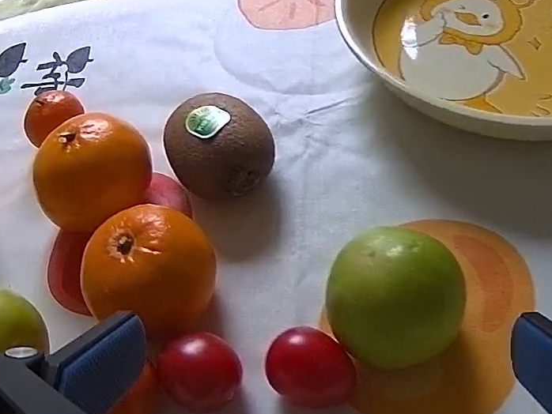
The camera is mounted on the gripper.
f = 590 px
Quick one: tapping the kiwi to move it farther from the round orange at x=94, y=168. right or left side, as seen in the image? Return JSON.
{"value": "left"}
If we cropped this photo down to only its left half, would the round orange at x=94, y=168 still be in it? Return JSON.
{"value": "yes"}
